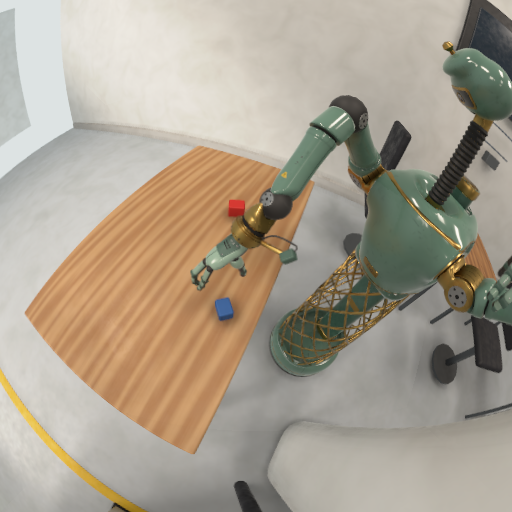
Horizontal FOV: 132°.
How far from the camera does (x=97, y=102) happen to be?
246.1cm

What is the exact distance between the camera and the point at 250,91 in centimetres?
187.9

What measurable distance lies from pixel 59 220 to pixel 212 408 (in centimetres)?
224.7

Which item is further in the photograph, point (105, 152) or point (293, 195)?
point (105, 152)

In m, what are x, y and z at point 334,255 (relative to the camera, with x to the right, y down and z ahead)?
(0.649, -0.004, 1.765)

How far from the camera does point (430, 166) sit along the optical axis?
5.451ft

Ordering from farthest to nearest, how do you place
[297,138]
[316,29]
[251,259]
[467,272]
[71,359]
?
1. [297,138]
2. [316,29]
3. [251,259]
4. [71,359]
5. [467,272]

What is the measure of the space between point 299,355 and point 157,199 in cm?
98.7

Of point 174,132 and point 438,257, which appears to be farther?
point 174,132

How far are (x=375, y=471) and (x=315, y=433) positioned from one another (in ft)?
1.499

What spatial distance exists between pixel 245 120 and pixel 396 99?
159.4cm

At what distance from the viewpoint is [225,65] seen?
5.629 feet

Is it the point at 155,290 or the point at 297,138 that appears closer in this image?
the point at 155,290

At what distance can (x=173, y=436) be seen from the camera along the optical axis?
371mm

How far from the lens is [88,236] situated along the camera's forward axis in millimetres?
668

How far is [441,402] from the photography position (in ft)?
3.385

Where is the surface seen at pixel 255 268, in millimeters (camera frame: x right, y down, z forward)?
(-2, 39, 696)

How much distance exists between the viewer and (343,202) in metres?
2.269

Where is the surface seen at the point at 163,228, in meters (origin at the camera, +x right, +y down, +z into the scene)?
(-0.328, -0.098, 0.741)

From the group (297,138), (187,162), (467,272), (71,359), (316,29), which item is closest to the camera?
(467,272)

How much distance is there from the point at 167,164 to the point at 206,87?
1009 millimetres

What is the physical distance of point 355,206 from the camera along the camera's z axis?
2268 mm

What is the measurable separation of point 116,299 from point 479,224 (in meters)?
3.364
